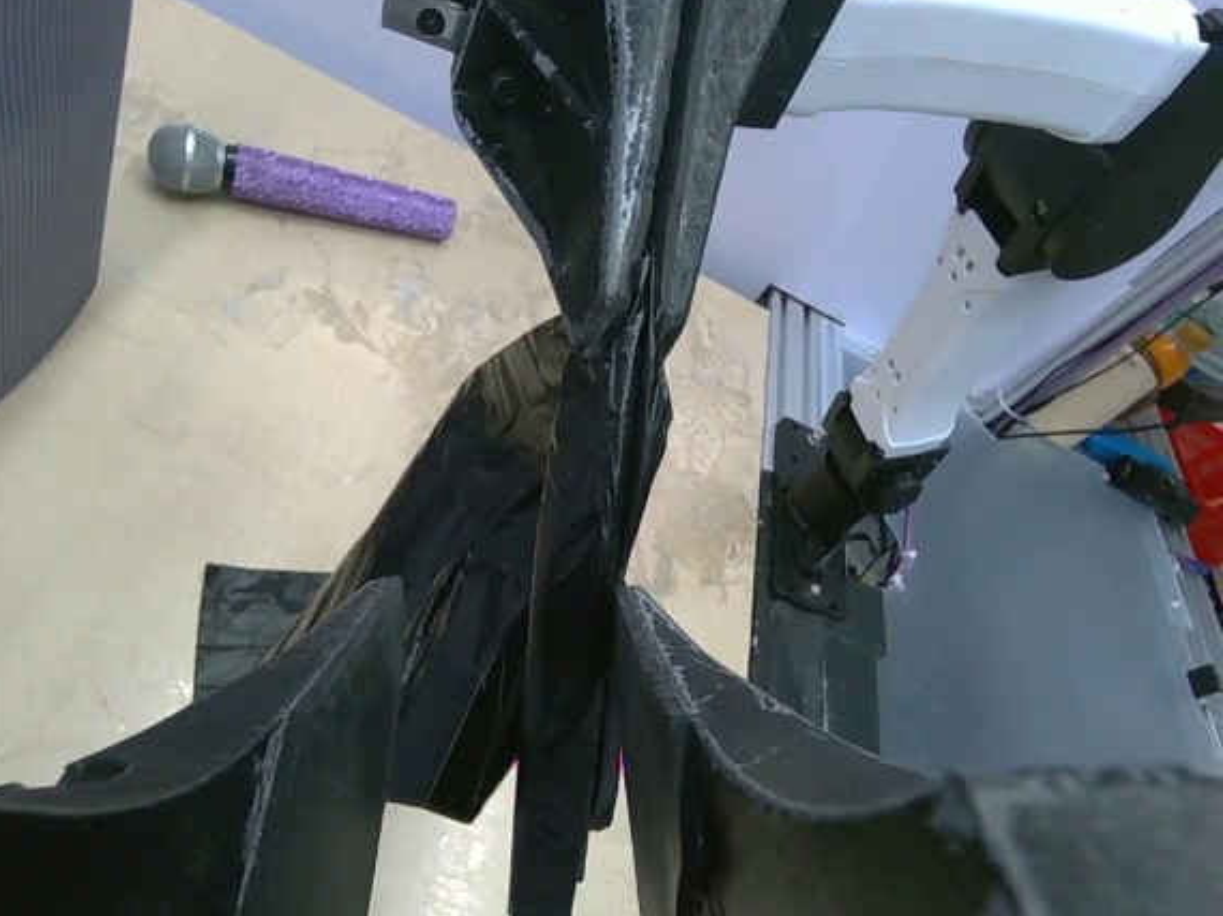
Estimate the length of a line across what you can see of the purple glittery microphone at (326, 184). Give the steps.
True span ≈ 24.1 cm
Edge pixels: (149, 151), (455, 209)
Span in the image = √((455 - 149)² + (209 - 151)²) = 311 px
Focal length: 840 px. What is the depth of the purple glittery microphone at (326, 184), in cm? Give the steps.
Depth = focal length · true span / span in the image = 840 · 24.1 / 311 = 65.1 cm
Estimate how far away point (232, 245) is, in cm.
64.0
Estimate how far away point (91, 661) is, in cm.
44.2
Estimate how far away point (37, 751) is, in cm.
41.0
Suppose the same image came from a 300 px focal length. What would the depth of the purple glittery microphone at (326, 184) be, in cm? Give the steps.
Depth = focal length · true span / span in the image = 300 · 24.1 / 311 = 23.2 cm
